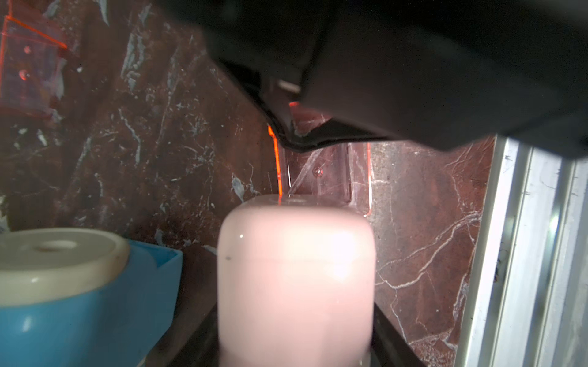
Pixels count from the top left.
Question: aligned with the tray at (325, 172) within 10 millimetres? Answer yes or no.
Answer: no

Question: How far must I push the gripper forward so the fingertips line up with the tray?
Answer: 68 millimetres

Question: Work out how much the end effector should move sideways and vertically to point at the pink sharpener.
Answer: 1 millimetre to the right / 39 millimetres up

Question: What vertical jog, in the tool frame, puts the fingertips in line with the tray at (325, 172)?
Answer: 29 millimetres up

